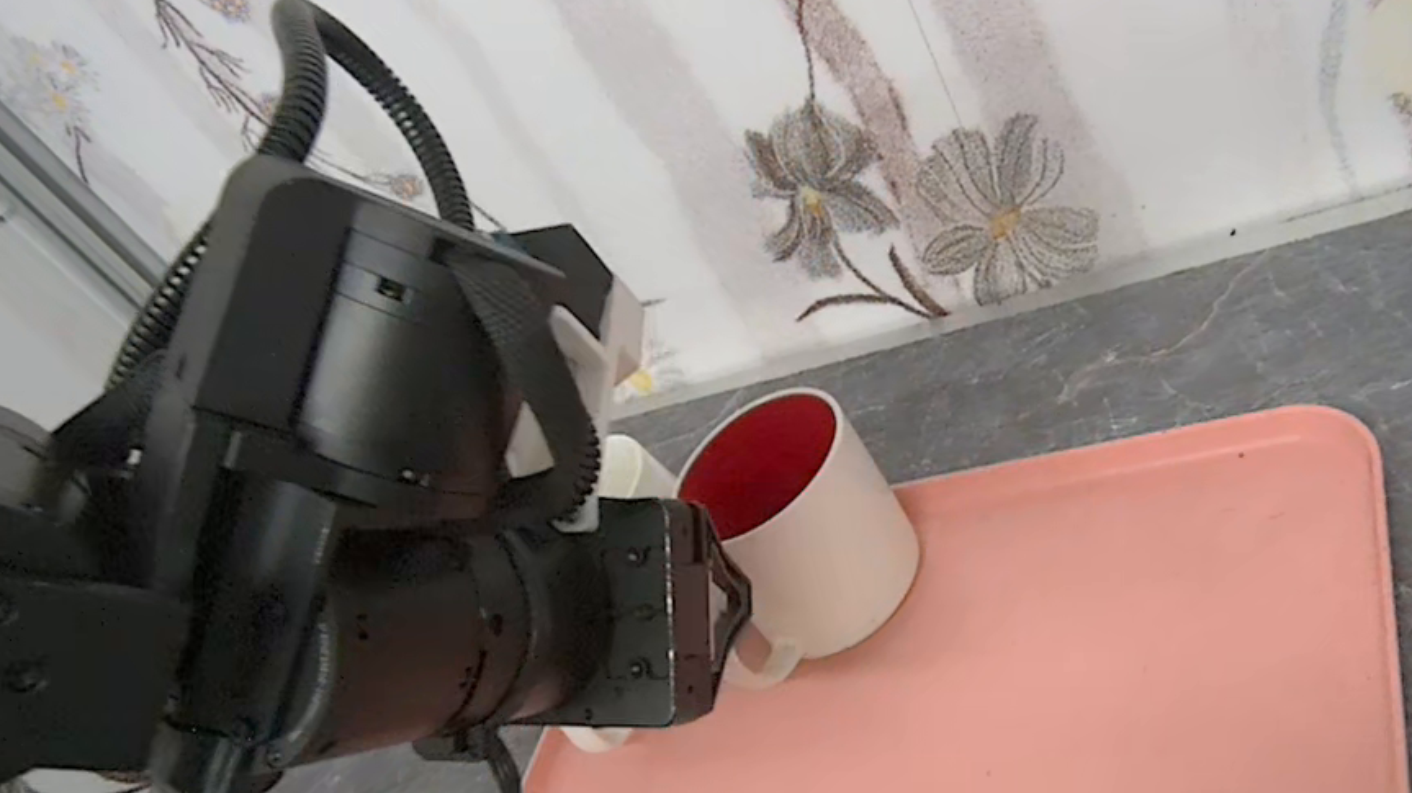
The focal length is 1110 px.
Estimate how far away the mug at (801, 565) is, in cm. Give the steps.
Actual size ≈ 11.0 cm
Edges: (731, 417), (842, 650)
Size in the image = √((842 - 731)² + (650 - 417)²) = 258 px
Distance = focal length × actual size / size in the image = 1110 × 11.0 / 258 = 47.3 cm
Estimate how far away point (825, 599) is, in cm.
46.7
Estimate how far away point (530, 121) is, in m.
0.645
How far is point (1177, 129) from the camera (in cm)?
54.9
